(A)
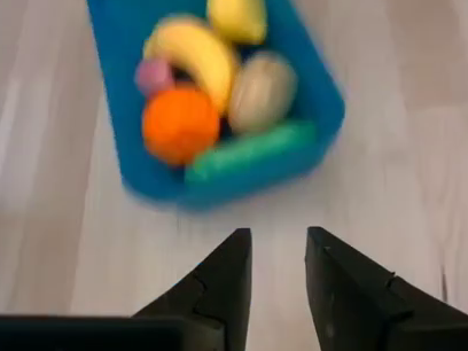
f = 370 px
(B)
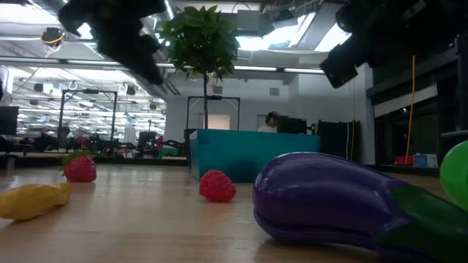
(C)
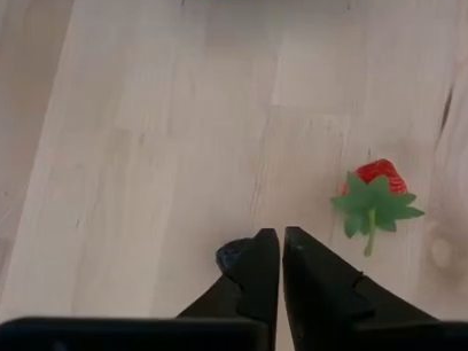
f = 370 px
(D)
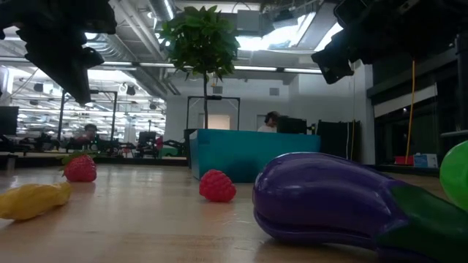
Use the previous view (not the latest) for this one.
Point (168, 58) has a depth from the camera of 9 inches.
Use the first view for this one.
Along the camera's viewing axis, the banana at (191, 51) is 10 inches out.
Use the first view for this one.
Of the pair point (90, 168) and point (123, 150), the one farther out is point (90, 168).
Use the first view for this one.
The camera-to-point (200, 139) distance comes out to 9 inches.
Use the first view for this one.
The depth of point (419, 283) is 8 inches.
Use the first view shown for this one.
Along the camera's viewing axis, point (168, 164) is 9 inches out.
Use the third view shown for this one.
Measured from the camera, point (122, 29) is 9 inches away.
